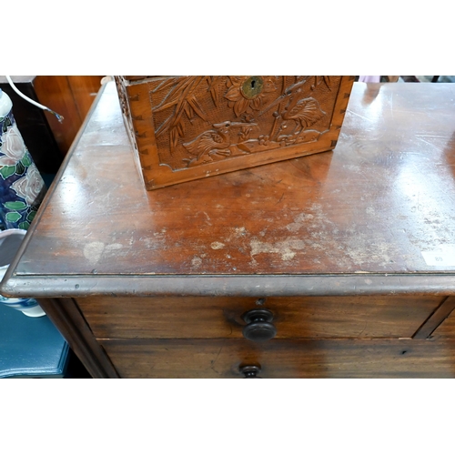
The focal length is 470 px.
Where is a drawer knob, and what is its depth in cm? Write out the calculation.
Pixel: (258, 325)
Endpoints: (251, 309), (266, 340)
Span in pixels = √((266 − 251)² + (340 − 309)²) = 34 px
Real span ≈ 4.7 cm
Depth = focal length × real span / span in pixels = 470 × 4.7 / 34 = 65.0 cm
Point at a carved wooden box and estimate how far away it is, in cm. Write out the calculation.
Pixel: (228, 121)
Endpoints: (128, 130), (345, 110)
Span in pixels = √((345 − 128)² + (130 − 110)²) = 218 px
Real span ≈ 31.0 cm
Depth = focal length × real span / span in pixels = 470 × 31.0 / 218 = 66.8 cm
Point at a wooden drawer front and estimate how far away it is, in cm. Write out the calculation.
Pixel: (233, 323)
Endpoints: (85, 318), (440, 301)
Span in pixels = √((440 − 85)² + (318 − 301)²) = 355 px
Real span ≈ 49.5 cm
Depth = focal length × real span / span in pixels = 470 × 49.5 / 355 = 65.5 cm
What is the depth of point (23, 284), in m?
0.576
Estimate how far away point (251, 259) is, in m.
0.599
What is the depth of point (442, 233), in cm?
62.6
